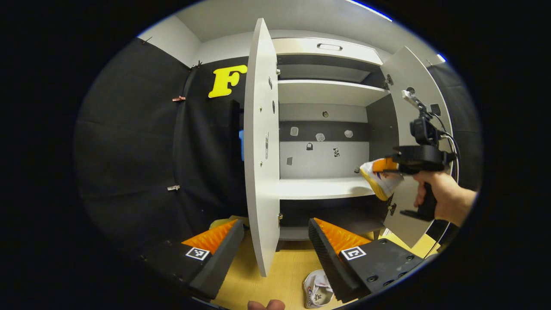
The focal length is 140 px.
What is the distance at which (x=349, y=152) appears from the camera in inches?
25.65

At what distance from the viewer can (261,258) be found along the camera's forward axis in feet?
0.692

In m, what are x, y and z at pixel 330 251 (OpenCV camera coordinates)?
(0.042, 0.082, 0.075)

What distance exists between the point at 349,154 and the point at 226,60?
1.187m

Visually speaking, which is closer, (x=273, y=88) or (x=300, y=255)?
(x=273, y=88)

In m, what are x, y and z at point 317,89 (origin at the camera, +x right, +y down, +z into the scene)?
(0.167, -0.306, 0.476)

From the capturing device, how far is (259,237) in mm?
203

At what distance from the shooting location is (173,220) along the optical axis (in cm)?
65.4

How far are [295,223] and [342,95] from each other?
2.203 ft

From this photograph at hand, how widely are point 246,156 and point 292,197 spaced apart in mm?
297

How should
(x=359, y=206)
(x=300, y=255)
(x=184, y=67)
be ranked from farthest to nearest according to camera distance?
(x=184, y=67), (x=359, y=206), (x=300, y=255)

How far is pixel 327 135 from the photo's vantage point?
663 millimetres

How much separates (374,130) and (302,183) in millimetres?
475

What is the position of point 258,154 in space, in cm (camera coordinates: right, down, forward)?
(-2.6, -0.3, 21.1)

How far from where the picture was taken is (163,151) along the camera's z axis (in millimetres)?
684

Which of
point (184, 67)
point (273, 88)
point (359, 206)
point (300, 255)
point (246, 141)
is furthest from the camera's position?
point (184, 67)

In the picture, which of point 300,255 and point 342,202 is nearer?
point 300,255

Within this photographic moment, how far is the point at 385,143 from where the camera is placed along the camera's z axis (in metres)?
0.468

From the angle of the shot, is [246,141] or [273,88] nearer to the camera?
[246,141]

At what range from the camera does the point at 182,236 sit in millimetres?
681

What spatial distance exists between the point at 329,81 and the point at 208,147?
0.802 meters

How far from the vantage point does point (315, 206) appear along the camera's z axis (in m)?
0.678

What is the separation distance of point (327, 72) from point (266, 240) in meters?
0.802
